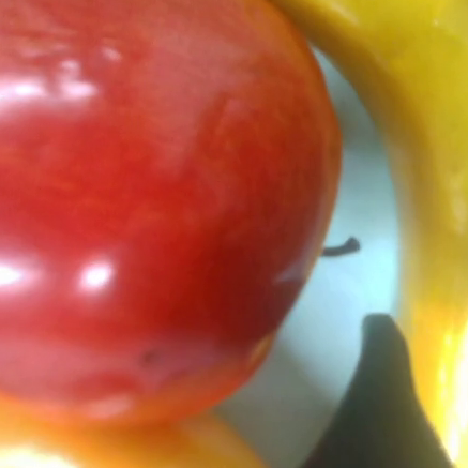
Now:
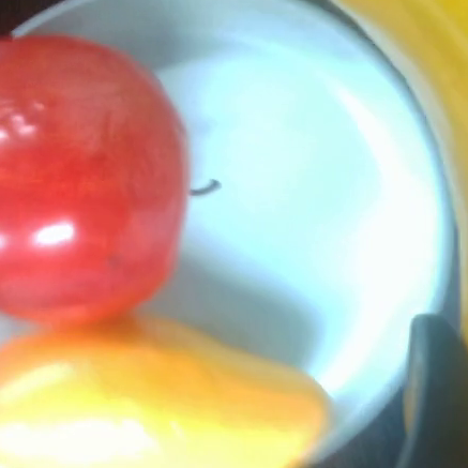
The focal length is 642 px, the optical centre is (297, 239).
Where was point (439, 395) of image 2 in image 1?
on the gripper
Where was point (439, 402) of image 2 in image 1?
on the gripper
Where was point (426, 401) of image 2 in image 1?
on the gripper
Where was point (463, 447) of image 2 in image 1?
on the gripper
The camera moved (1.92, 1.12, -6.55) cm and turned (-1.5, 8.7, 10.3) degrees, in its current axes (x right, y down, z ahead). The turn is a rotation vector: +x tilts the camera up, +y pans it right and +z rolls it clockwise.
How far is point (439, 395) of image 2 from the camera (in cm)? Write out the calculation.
In image 1: it moves with the camera, so can't triangulate
Estimated depth ≈ 8.7 cm
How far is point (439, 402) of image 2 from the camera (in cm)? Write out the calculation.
In image 1: it moves with the camera, so can't triangulate
Estimated depth ≈ 8.5 cm
